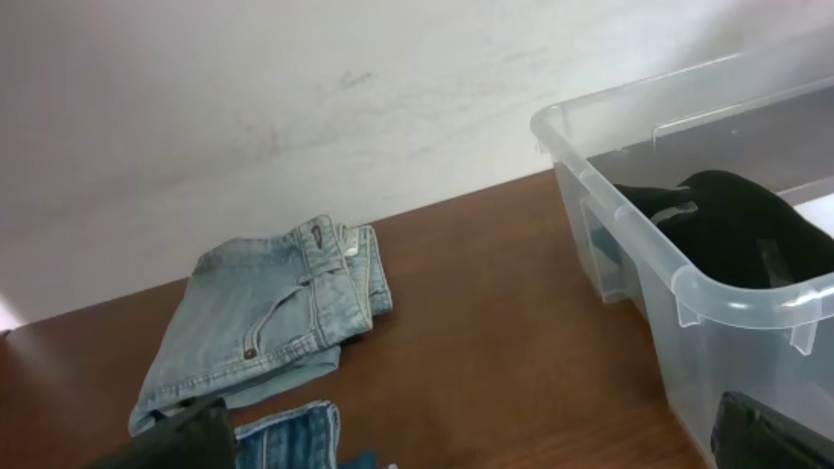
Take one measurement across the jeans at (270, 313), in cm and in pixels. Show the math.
True size ≈ 19.6 cm
Edges: (162, 343), (385, 283)
Size in the image = √((385 − 162)² + (343 − 283)²) = 231 px
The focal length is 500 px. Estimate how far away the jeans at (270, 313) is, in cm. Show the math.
Distance from the camera = focal length × true size / size in the image = 500 × 19.6 / 231 = 42.4 cm
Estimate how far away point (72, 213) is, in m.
0.584
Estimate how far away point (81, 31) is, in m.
0.504
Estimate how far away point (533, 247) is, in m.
0.485
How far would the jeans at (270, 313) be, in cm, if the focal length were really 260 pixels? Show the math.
Distance from the camera = focal length × true size / size in the image = 260 × 19.6 / 231 = 22.1 cm
